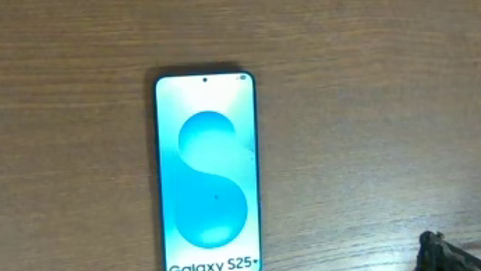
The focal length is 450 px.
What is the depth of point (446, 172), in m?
0.385
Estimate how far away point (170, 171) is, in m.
0.328
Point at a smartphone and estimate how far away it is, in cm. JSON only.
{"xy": [205, 104], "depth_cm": 32.8}
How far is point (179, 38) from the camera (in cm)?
33.2
